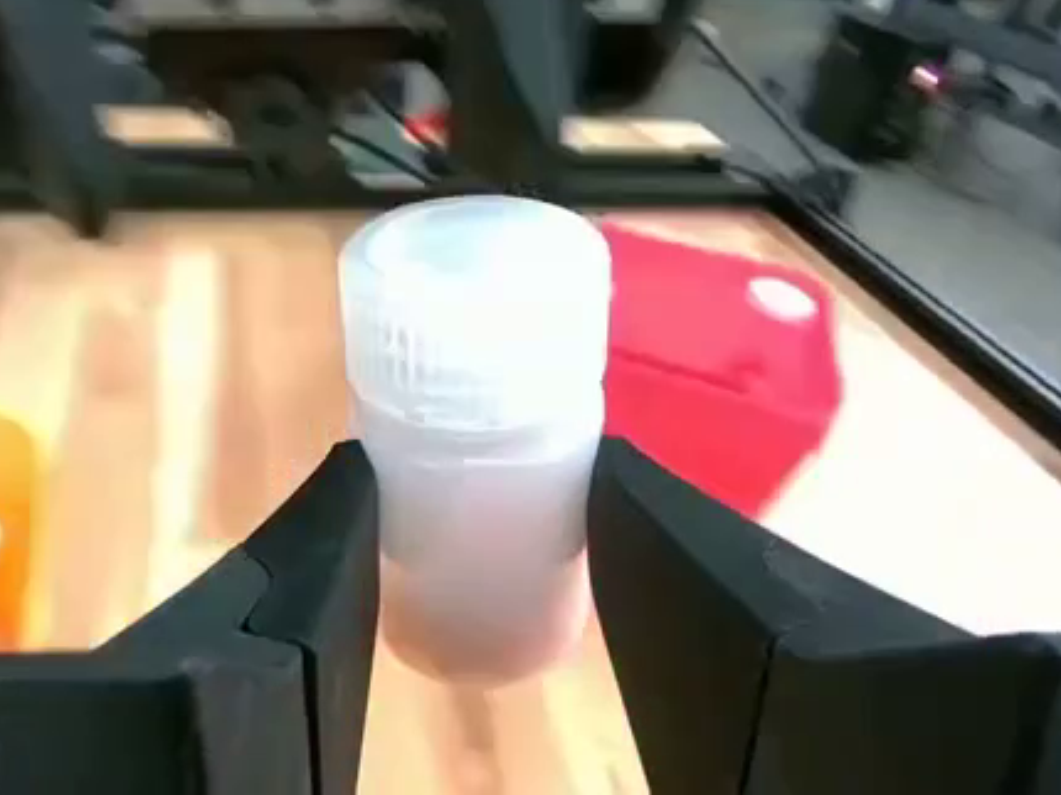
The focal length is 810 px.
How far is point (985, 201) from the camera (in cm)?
297.0
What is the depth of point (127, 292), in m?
0.448
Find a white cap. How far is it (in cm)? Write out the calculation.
Position in the image: (776, 297)
Opposite edges: (748, 283), (812, 315)
Size in the image = √((812 − 748)² + (315 − 283)²) = 72 px
True size ≈ 3.3 cm
Distance = focal length × true size ÷ size in the image = 810 × 3.3 ÷ 72 = 37.1 cm
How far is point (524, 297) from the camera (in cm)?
8.4
